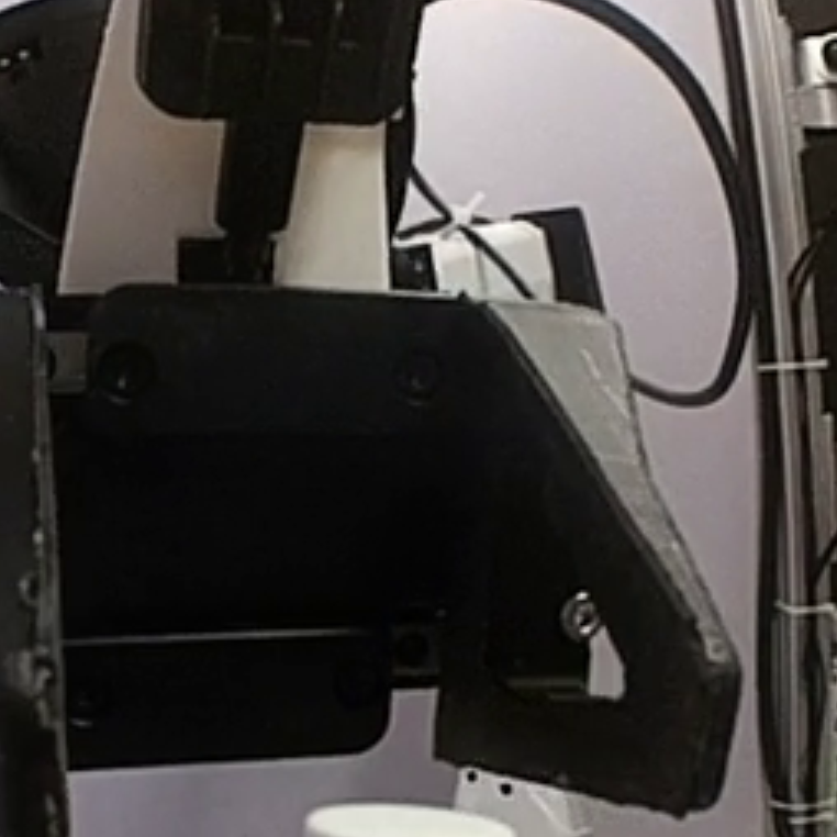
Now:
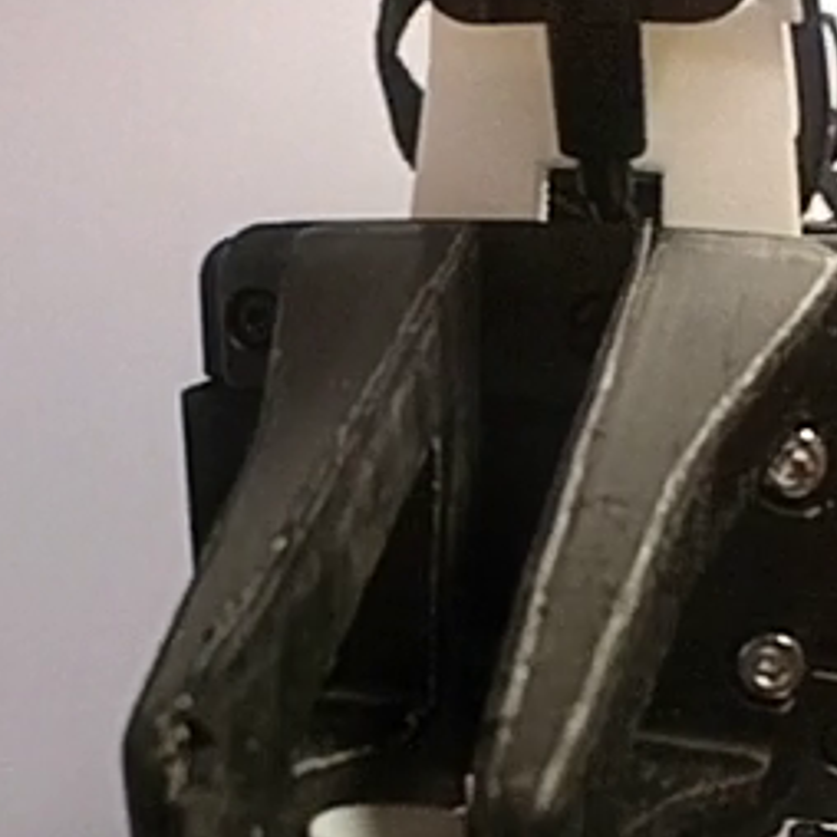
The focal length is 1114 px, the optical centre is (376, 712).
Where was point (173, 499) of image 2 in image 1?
out of view
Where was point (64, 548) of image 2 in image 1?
out of view
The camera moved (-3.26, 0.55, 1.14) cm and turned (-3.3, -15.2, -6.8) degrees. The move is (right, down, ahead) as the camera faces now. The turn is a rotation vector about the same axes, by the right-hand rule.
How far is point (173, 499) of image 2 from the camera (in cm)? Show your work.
In image 1: out of view, so can't triangulate
Depth ≈ 73.0 cm
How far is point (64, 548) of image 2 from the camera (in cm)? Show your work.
In image 1: out of view, so can't triangulate
Depth ≈ 75.7 cm
